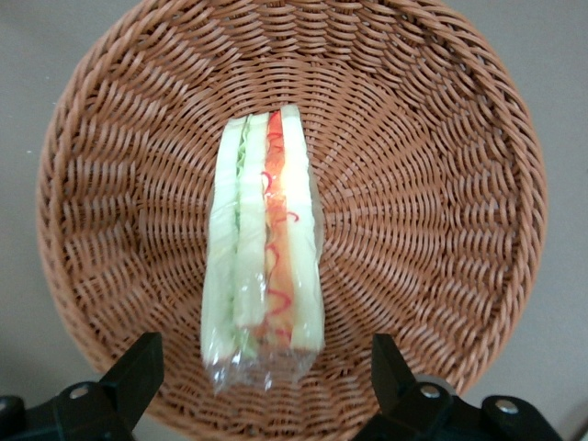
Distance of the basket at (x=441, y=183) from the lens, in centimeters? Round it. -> around 25cm
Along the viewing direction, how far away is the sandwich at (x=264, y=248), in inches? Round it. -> around 6in
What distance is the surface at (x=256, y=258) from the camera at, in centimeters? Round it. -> around 15cm
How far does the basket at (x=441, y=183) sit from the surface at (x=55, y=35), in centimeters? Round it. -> around 28cm
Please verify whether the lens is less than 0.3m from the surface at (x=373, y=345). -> yes
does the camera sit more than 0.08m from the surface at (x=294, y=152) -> yes
